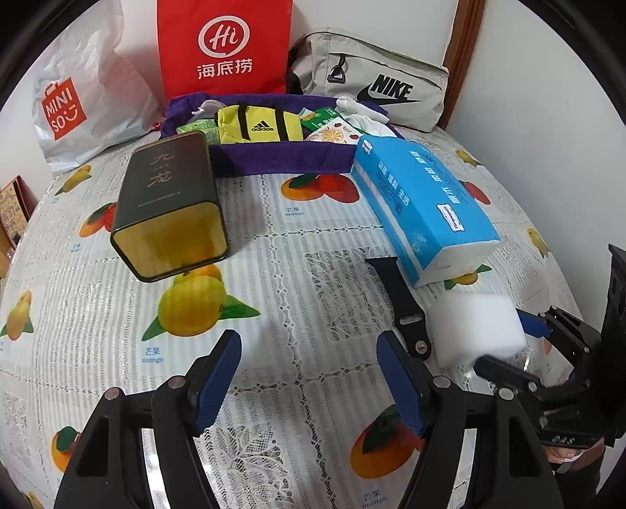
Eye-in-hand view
Compute the depth of the dark tin at 168,207 in camera coordinates. (Unit: m) Reply in plain English. -> It's roughly 0.124 m from the lens.
in the picture how much farther away the purple fabric tray at 273,156 is than pixel 306,293
(Unit: m) Reply in plain English. -> It's 0.059 m farther away.
Between the dark tin at 168,207 and the black strap at 403,309, what's the distance in m? Reply in plain English. -> It comes to 0.177 m.
I'm trying to tell which is farther from the camera, the yellow pouch at 258,123 or the black strap at 403,309. Reply in plain English. -> The yellow pouch is the more distant one.
